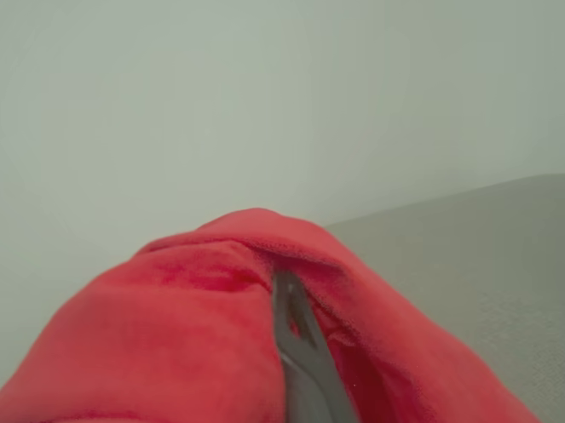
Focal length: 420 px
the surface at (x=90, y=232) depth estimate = 26.8 inches
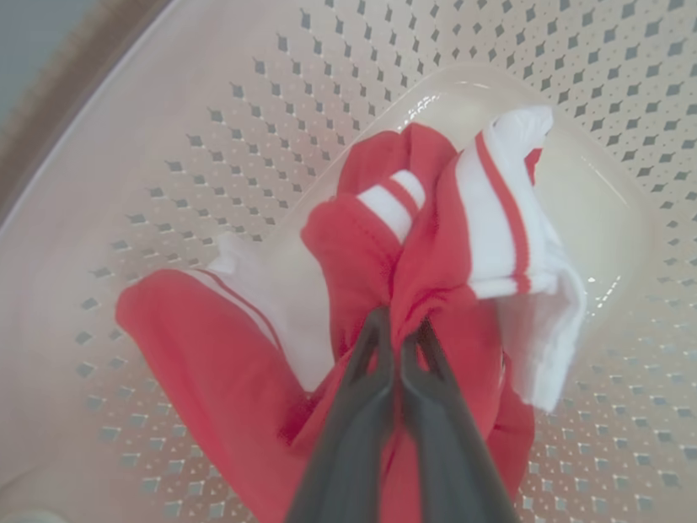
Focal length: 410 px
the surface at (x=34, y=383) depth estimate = 6.4 inches
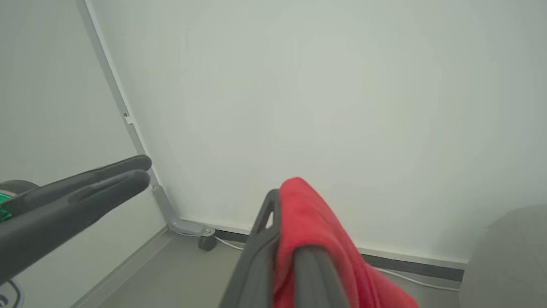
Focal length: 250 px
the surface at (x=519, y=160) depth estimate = 17.5 inches
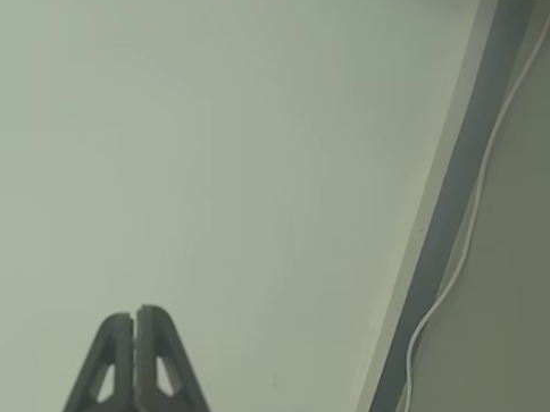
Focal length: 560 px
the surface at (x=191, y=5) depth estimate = 22.7 inches
